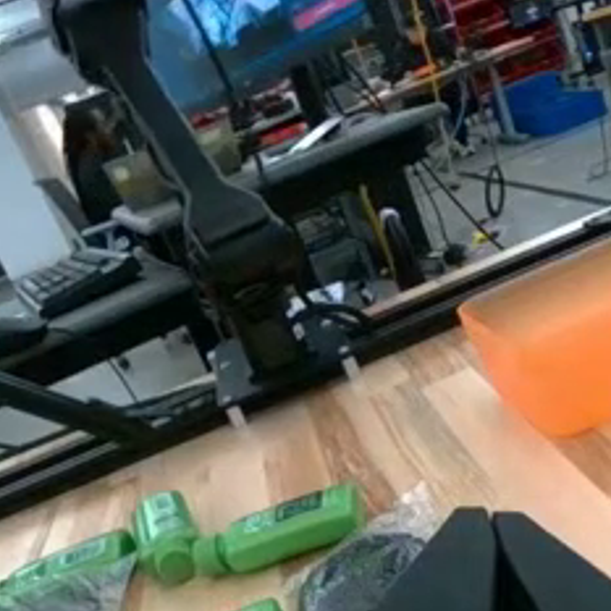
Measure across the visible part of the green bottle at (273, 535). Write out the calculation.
Physical size: about 10.6 cm
Edge pixels: (194, 563), (360, 505)
Size in the image = sqrt((360 - 194)^2 + (563 - 505)^2) = 176 px
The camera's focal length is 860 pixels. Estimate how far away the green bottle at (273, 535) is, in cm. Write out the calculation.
Distance from the camera = focal length * physical size / size in the image = 860 * 10.6 / 176 = 51.8 cm
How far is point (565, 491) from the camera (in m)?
0.458
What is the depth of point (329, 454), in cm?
61.2
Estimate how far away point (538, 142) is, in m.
4.914
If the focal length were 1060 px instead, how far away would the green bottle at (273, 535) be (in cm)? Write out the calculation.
Distance from the camera = focal length * physical size / size in the image = 1060 * 10.6 / 176 = 63.8 cm
